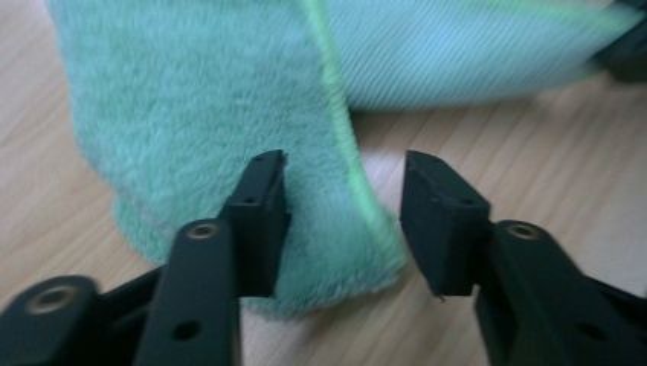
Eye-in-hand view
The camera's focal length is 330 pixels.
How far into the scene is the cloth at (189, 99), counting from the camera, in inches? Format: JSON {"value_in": 4.5}
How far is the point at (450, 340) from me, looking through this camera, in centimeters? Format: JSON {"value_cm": 10.4}
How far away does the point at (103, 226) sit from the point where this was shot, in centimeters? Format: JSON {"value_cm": 13.9}
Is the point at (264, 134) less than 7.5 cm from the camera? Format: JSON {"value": false}
